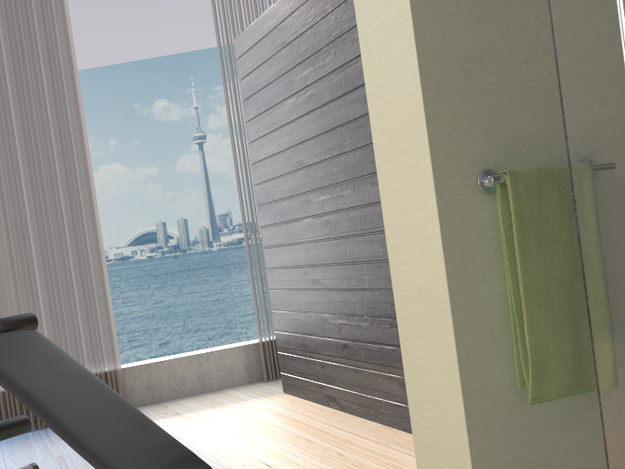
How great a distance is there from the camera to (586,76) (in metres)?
1.10

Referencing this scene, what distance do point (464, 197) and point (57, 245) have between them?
12.1 ft

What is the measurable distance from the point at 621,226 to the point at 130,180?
114 feet

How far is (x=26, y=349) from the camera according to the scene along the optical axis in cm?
309

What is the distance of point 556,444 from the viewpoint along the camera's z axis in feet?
4.93

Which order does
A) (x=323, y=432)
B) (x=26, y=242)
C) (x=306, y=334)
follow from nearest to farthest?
(x=323, y=432)
(x=306, y=334)
(x=26, y=242)

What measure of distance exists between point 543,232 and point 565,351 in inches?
8.8

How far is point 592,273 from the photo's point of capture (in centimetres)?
113

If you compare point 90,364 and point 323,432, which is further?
point 90,364

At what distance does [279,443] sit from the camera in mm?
3507

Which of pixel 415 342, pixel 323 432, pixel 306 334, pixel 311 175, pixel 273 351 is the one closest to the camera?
pixel 415 342

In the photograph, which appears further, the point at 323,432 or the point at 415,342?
the point at 323,432

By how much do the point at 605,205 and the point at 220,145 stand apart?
111 ft

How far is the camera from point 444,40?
1453 mm

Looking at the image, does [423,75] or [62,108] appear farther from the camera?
[62,108]

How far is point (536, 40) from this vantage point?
1.54 m

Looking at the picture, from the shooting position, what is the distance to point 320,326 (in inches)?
161

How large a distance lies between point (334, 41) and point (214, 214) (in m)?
31.2

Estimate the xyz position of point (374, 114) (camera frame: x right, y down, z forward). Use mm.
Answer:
(124, -240, 1587)

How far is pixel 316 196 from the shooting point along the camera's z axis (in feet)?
12.9

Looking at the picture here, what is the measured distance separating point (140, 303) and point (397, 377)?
32498 millimetres

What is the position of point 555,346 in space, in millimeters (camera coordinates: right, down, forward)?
(443, 204, 1432)

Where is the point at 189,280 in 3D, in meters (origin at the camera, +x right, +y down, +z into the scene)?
(-5.45, 2.06, 34.58)
